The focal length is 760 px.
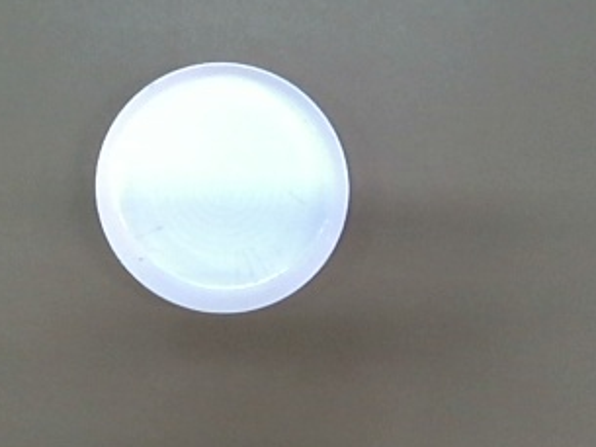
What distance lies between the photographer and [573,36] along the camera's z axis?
0.553m

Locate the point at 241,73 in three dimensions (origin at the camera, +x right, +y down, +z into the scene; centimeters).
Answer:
(-4.1, -10.7, 54.1)

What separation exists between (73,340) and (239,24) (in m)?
0.276

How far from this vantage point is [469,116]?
0.563 meters

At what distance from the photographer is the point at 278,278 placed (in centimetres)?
57.6

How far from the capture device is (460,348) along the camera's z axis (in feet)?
1.960

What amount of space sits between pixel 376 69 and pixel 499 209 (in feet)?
0.462

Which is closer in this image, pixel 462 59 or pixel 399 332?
pixel 462 59

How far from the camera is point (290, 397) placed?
0.602 meters

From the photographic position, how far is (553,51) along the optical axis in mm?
555

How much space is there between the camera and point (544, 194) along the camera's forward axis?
57.5 cm

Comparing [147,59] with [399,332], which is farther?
[399,332]

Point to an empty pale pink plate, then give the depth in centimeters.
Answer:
[223,188], 56.6 centimeters

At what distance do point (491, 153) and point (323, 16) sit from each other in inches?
6.27

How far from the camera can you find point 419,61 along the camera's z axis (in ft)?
1.818

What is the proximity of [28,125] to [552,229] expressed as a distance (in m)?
0.401

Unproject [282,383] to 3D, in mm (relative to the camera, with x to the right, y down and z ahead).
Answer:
(-13, 127, 600)

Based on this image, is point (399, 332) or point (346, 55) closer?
point (346, 55)
